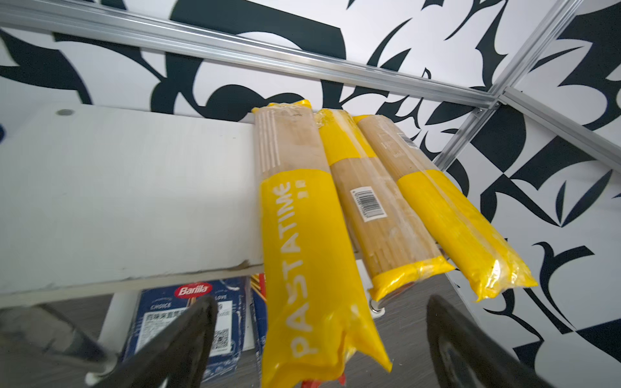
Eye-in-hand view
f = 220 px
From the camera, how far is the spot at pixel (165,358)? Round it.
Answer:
Around 3 in
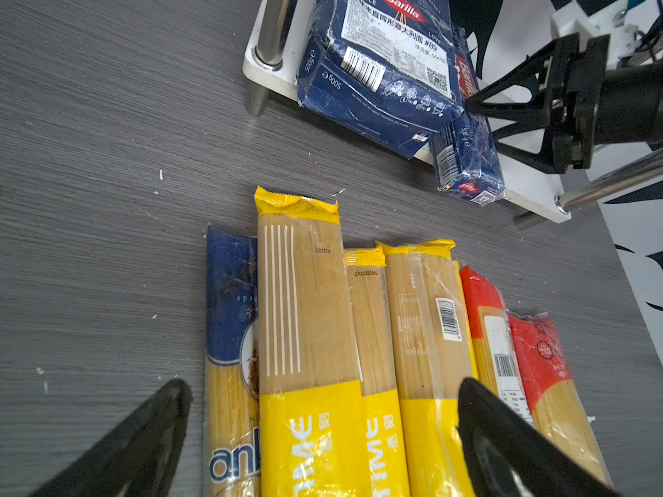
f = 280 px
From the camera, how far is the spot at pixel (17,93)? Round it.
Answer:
Around 8 in
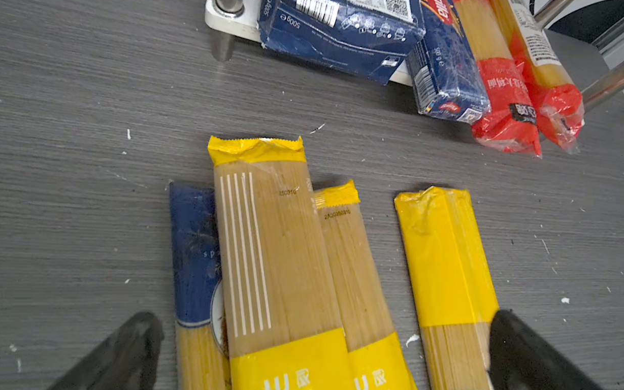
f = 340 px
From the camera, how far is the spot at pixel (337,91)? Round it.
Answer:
Around 16 in
